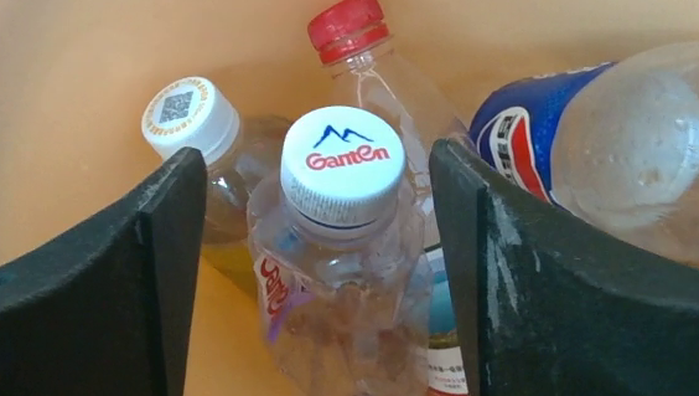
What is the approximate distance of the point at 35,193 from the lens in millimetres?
149

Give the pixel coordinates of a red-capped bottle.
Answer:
(348, 27)

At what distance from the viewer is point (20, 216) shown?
14.7 cm

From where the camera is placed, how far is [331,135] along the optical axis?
13.1cm

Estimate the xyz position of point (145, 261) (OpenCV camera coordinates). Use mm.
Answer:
(-37, 11, 96)

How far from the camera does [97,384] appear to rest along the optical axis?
0.08m

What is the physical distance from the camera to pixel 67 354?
0.07m

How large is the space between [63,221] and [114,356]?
8.7cm

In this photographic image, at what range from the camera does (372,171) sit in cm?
12.8

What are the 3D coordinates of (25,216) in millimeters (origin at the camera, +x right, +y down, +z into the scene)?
(-93, 5, 148)

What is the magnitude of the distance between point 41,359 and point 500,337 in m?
0.07

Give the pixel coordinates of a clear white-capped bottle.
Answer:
[340,258]

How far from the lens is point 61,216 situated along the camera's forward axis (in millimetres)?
155

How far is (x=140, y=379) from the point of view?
0.308 feet
